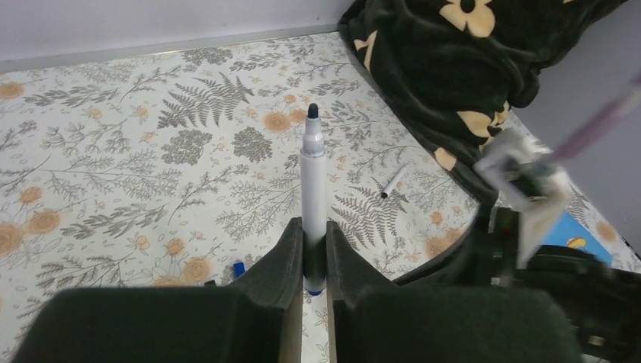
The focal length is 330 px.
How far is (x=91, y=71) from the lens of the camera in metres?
0.48

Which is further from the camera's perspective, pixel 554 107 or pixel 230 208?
pixel 554 107

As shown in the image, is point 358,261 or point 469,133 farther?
point 469,133

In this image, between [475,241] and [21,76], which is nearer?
[475,241]

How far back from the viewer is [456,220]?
515 mm

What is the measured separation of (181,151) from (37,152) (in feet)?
0.54

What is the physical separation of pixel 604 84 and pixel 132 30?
81.6 cm

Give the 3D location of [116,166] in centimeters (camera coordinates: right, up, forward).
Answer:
(-26.1, 1.9, 41.8)

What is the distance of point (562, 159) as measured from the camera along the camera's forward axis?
0.567 ft

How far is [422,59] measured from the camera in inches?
21.74

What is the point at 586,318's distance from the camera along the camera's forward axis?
0.613ft

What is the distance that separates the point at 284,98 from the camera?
0.55 metres

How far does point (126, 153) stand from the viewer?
42.9 centimetres

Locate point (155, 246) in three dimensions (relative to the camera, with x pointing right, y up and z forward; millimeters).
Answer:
(-195, -77, 384)

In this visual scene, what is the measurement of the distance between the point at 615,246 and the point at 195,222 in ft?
2.32

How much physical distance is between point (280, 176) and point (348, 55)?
315 mm

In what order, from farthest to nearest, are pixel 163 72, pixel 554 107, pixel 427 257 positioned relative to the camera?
1. pixel 554 107
2. pixel 163 72
3. pixel 427 257

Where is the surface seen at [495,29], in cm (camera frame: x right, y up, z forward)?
(26.8, 23.2, 49.6)

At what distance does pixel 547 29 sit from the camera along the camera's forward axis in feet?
1.62

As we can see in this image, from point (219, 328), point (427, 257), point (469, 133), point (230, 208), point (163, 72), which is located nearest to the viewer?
point (219, 328)

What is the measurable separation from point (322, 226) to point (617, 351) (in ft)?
0.64

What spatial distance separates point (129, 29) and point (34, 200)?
0.961ft

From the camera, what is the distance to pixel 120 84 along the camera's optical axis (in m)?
0.48
